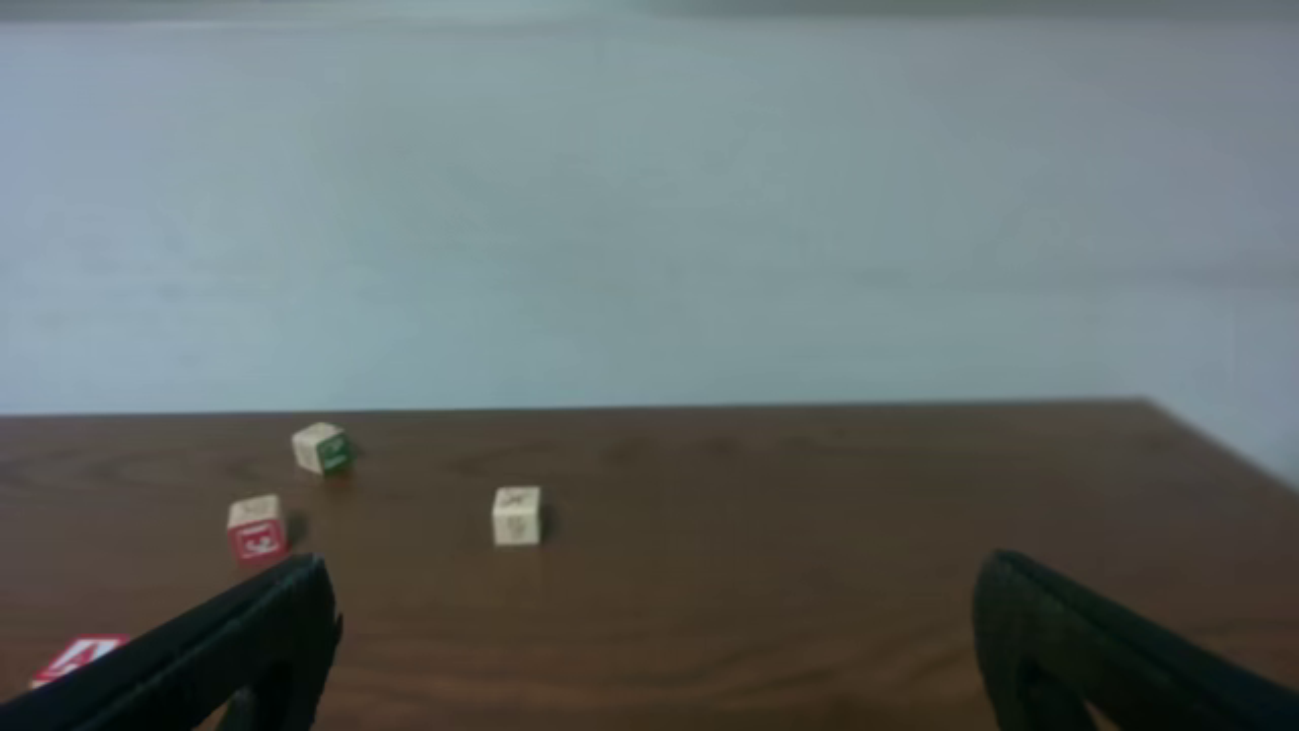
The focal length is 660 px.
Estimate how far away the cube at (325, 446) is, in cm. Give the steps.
True size ≈ 4.0 cm
Edge pixels: (297, 456), (345, 440)
Apparent size = √((345 - 297)² + (456 - 440)²) = 51 px
Depth = focal length × true size / apparent size = 660 × 4.0 / 51 = 51.8 cm
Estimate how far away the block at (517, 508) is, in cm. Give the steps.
True size ≈ 4.0 cm
Edge pixels: (517, 488), (517, 545)
Apparent size = 545 - 488 = 57 px
Depth = focal length × true size / apparent size = 660 × 4.0 / 57 = 46.3 cm
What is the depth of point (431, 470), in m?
0.56
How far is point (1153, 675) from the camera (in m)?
0.06
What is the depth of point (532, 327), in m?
0.64
